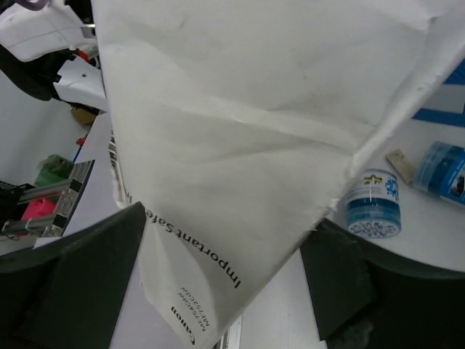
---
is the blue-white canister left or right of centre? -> Right.
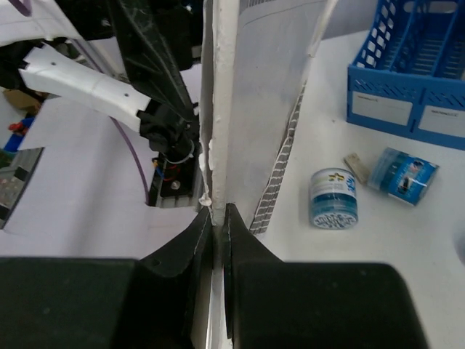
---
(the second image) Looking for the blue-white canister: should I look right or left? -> Right.
